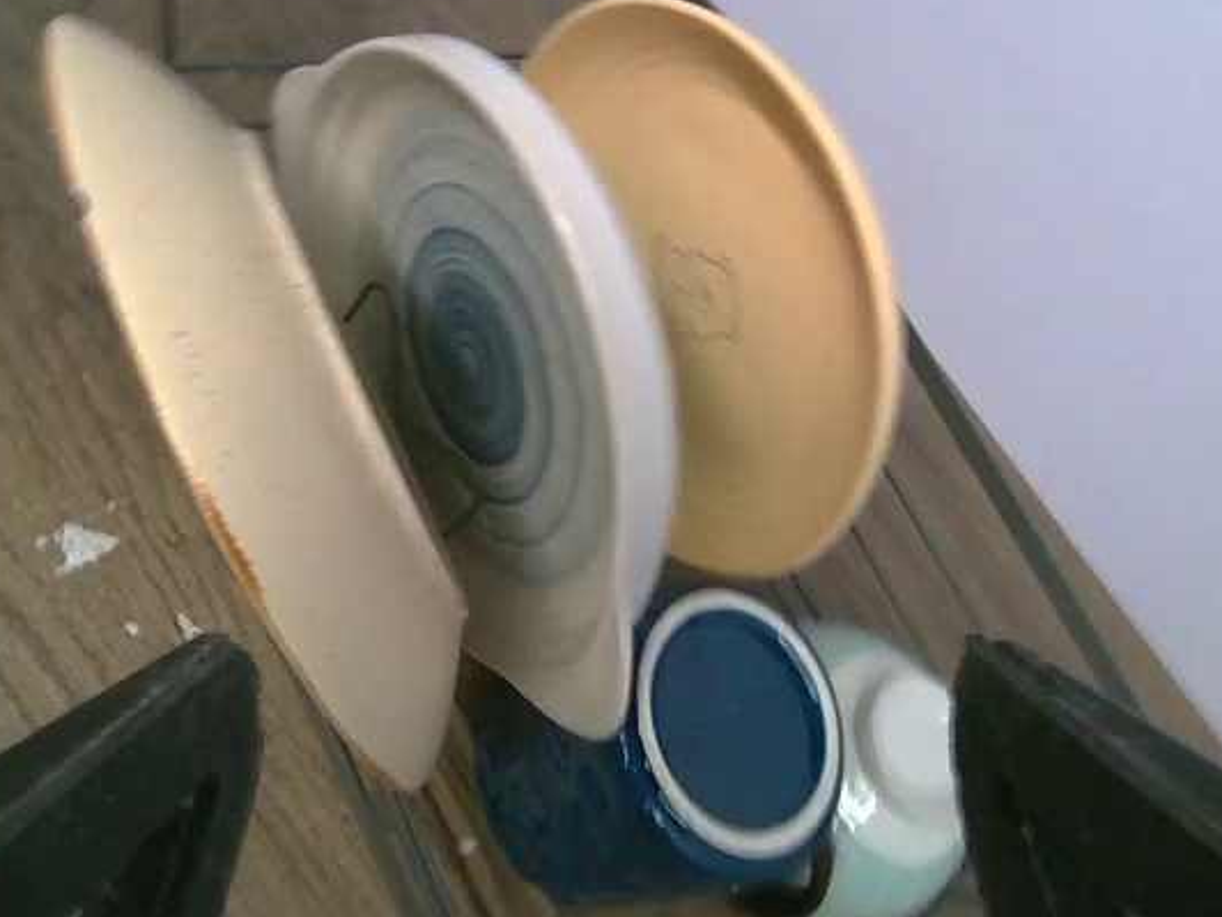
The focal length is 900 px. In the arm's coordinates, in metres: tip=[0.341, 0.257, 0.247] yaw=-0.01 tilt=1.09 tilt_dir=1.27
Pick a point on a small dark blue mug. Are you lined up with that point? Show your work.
Small dark blue mug: pixel (713, 791)
Spot straight below the gripper: (233, 850)
Gap right in the image ≈ 0.100 m
Gap up in the image ≈ 0.011 m
Image right, in the arm's axes = (cos(yaw), sin(yaw)) = (cos(-0.01), sin(-0.01)) = (1.000, -0.010)
Image up, in the arm's axes = (-sin(yaw), cos(yaw)) = (0.010, 1.000)
Move = gap right × image right + gap up × image up = 0.100 × (1.000, -0.010) + 0.011 × (0.010, 1.000) = (0.100, 0.010) m
New position = tip + move = (0.341, 0.257) + (0.100, 0.010) = (0.441, 0.267) m
Distance to move = √(0.100² + 0.010²) = 0.100 m
Lined up (within 0.02 m)? 0.100 ≥ 0.02, so no
